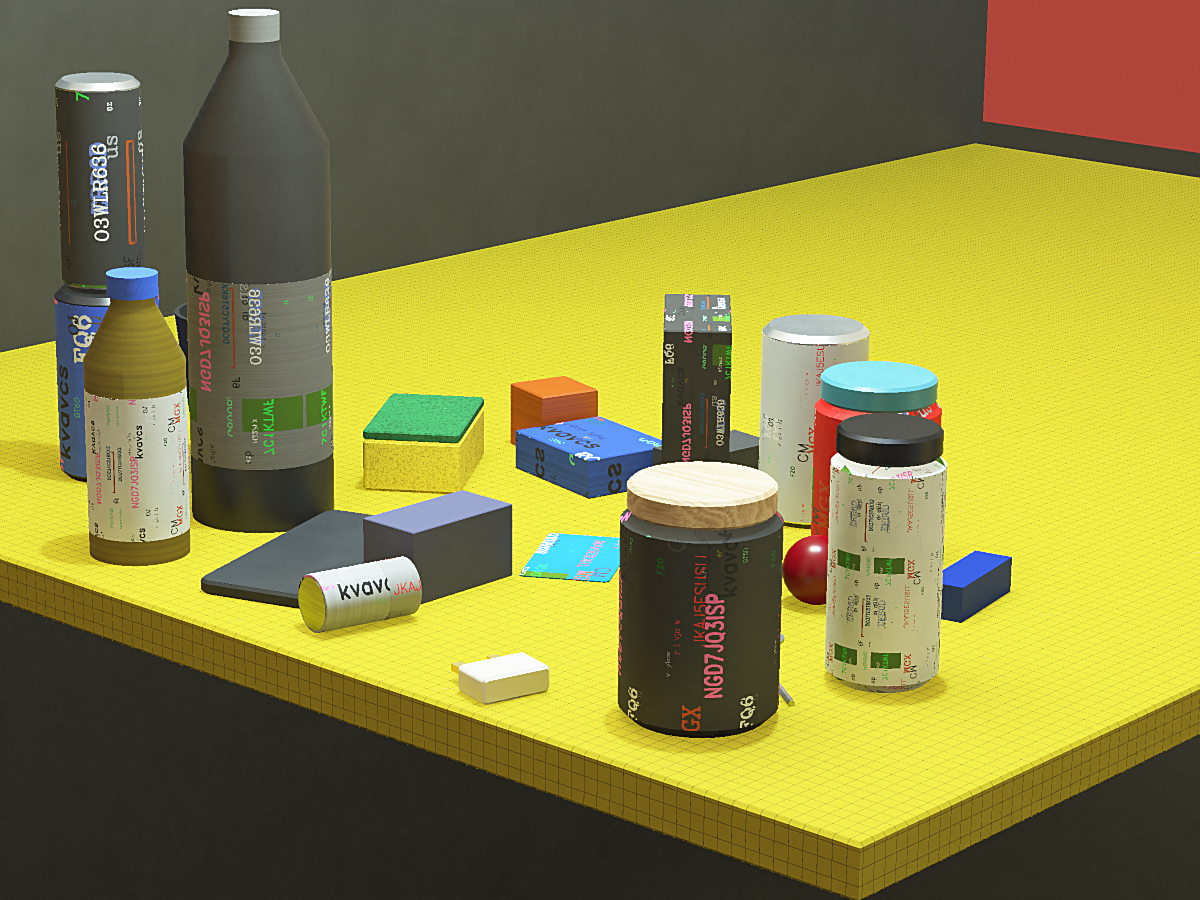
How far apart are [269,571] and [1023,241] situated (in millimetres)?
1138

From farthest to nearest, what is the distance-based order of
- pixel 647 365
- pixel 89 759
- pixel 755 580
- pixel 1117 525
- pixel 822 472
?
pixel 89 759 → pixel 647 365 → pixel 1117 525 → pixel 822 472 → pixel 755 580

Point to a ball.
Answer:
[807, 569]

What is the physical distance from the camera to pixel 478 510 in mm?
1824

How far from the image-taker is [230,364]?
6.230 feet

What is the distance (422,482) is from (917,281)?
73.7 cm

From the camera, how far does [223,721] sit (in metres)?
2.60

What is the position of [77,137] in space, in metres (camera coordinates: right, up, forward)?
(-0.326, 0.195, 1.972)

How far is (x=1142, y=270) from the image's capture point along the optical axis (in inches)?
105.22

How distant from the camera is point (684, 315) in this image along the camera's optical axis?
176.4 centimetres

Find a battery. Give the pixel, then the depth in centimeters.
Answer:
(359, 594), 174.2 centimeters

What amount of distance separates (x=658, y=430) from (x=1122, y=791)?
119.7 centimetres

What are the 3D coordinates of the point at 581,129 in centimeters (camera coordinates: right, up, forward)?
(-1.6, 28.3, 279.4)

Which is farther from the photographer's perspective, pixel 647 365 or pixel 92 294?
pixel 647 365

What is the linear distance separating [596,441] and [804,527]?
166mm

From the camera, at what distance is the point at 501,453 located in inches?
82.82

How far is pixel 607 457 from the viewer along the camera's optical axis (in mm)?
2003

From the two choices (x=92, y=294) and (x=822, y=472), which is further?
(x=92, y=294)

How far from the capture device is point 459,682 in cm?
165.5
